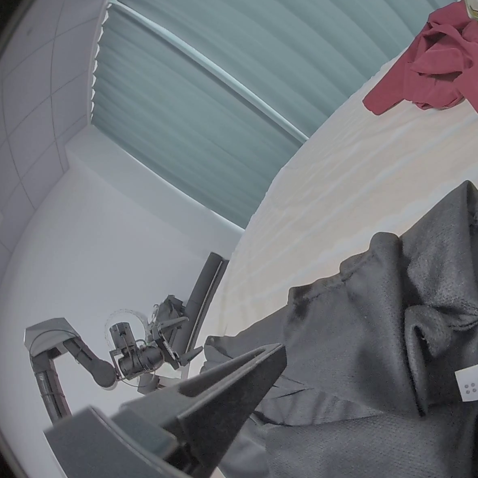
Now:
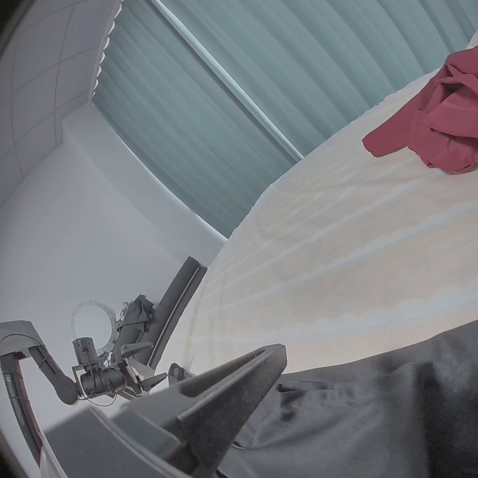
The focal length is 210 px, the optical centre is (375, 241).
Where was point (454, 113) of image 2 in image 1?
[435, 55]
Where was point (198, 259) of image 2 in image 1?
[220, 253]
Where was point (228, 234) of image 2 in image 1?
[245, 224]
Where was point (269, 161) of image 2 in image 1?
[277, 147]
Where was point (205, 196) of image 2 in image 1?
[219, 192]
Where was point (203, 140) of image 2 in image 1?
[209, 138]
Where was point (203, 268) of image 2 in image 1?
[226, 261]
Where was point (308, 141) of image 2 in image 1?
[312, 121]
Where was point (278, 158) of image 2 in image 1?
[285, 144]
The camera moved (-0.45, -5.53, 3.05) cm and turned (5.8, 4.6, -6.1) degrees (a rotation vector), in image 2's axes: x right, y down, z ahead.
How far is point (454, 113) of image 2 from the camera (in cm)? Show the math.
Same point in image 1: (435, 55)
Lens distortion: too large to triangulate
Depth by eye ≈ 17.5 cm
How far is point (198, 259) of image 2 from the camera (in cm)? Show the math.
Same point in image 1: (220, 253)
Lens distortion: too large to triangulate
Depth by eye ≈ 191.9 cm
